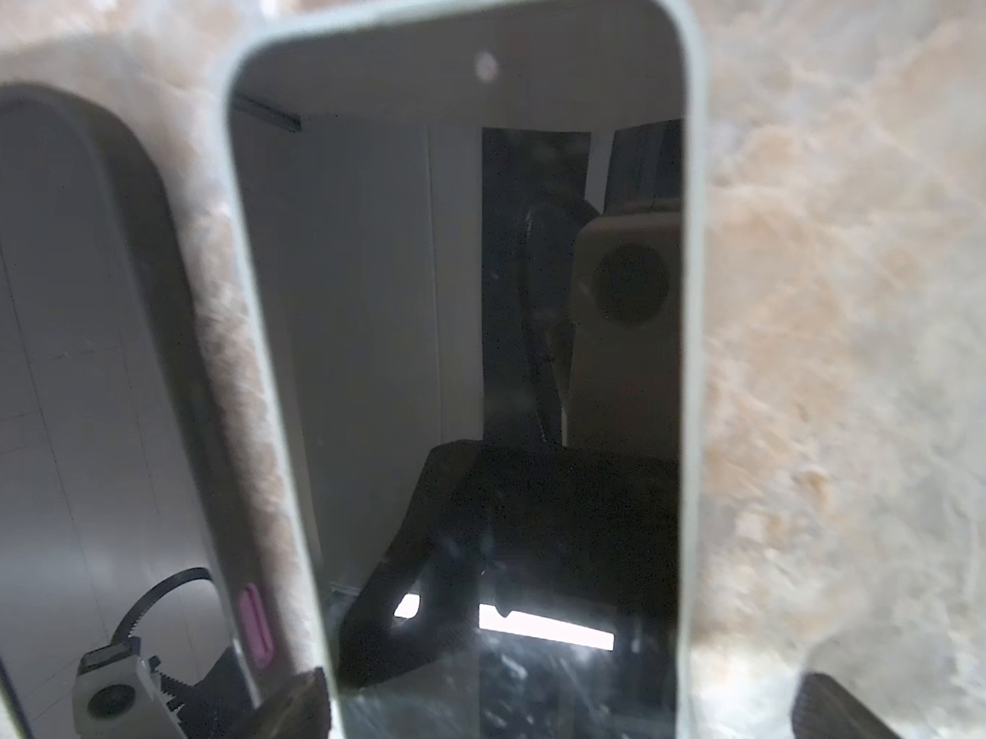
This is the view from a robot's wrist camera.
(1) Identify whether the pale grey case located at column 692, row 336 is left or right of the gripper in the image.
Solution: right
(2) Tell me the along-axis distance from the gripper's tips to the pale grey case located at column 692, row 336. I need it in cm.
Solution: 1.7 centimetres
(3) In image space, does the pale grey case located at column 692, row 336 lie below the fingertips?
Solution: no
